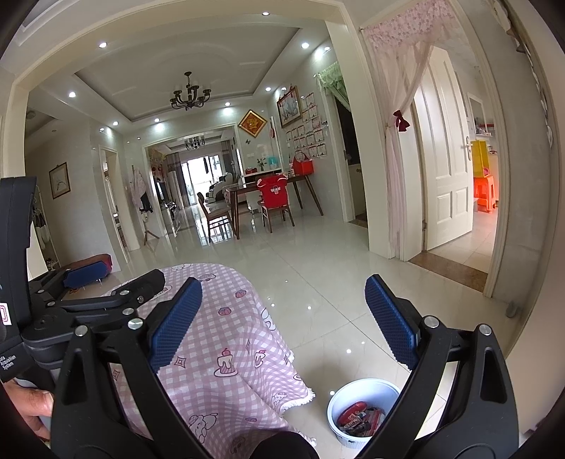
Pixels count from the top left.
Input: What's the range from the camera to the point at (281, 67)? Round it.
Output: ~9 ft
Input: Can you tell me whether the point at (297, 118) or the point at (368, 55) is closer to the camera?
Output: The point at (368, 55)
Input: please estimate depth for the point at (352, 84)
Round it.
Output: ~5 ft
Input: Tell me how far into the scene the point at (265, 204) sits, measured from the camera. Round it.
Output: ~10 ft
Input: Quick check: how far is the point at (368, 55) from the point at (281, 67)? Round it.
Output: ~7 ft
Input: Is the point at (393, 344) at a shallower depth than the point at (217, 328)? Yes or no?
Output: Yes
Input: What is the true 3D distance from the point at (393, 344) to the point at (217, 328)? Round it.
Output: ~1 ft
